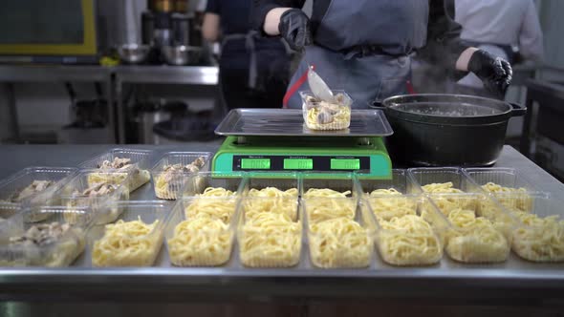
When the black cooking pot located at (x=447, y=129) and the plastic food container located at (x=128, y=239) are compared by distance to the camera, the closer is the plastic food container.
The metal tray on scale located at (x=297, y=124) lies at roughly 155 cm from the camera.
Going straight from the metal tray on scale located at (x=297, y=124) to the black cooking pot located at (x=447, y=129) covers 29 cm.
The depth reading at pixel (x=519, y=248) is 122 cm.
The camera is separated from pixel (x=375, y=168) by 143 cm.
